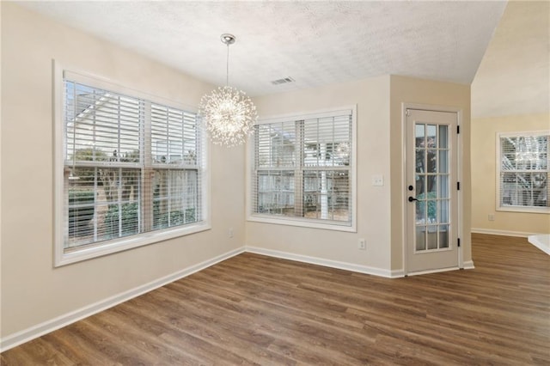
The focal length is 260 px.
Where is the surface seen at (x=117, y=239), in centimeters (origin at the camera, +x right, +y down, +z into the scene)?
(-166, 59, 272)

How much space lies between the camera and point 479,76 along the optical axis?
12.4 feet

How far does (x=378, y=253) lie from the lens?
11.3 feet

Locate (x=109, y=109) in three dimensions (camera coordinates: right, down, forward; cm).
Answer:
(-167, -74, 262)

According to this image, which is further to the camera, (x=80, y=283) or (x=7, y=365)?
(x=80, y=283)

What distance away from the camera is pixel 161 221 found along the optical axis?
125 inches

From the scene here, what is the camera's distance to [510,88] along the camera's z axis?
4.15 metres

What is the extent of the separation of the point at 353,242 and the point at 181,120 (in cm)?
284

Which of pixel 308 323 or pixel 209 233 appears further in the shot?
pixel 209 233

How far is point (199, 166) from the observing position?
3.65 m

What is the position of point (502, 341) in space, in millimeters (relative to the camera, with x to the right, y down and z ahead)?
(1780, 1242, 2025)

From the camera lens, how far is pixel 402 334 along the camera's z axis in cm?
212

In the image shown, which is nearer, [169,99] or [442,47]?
[442,47]

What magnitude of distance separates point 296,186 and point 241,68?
1883 mm

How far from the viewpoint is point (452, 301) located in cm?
266

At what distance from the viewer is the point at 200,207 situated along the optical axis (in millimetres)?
3693

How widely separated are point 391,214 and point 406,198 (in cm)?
32

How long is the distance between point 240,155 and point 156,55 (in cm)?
190

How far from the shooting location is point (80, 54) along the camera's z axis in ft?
7.79

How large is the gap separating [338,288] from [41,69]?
139 inches

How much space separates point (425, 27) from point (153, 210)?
336 centimetres

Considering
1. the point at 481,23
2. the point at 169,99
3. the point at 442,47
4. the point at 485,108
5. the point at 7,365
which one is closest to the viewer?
the point at 7,365

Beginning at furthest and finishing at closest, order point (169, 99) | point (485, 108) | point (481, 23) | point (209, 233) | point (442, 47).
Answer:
point (485, 108), point (209, 233), point (169, 99), point (442, 47), point (481, 23)
